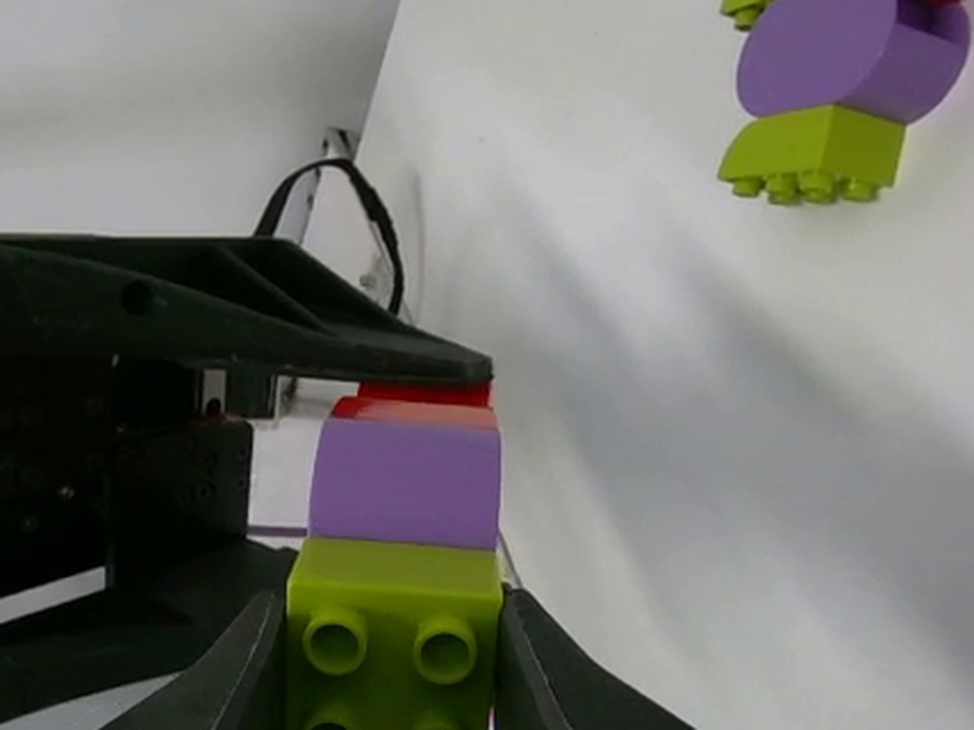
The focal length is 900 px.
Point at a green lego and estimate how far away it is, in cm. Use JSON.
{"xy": [390, 621], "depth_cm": 13.0}
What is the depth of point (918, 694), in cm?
26.2
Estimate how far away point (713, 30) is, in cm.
36.3
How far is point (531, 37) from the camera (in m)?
0.507
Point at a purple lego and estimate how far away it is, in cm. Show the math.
Position in the image: (852, 42)
Edges: (749, 39), (967, 50)
Span in pixels = √((967 − 749)² + (50 − 39)²) = 218 px
True span ≈ 6.6 cm
Distance from the camera = focal length × true span / span in pixels = 900 × 6.6 / 218 = 27.2 cm
